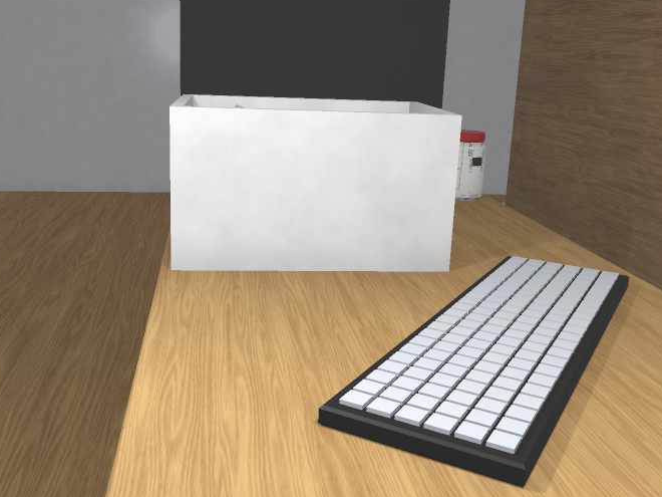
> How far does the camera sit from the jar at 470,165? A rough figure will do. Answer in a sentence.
The jar at 470,165 is at a depth of 119 cm.
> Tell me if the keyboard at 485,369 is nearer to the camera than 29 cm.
No
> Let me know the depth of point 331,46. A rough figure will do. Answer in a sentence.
In camera coordinates, point 331,46 has a depth of 149 cm.
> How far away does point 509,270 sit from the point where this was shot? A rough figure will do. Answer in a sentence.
The camera sees point 509,270 at a depth of 77 cm.
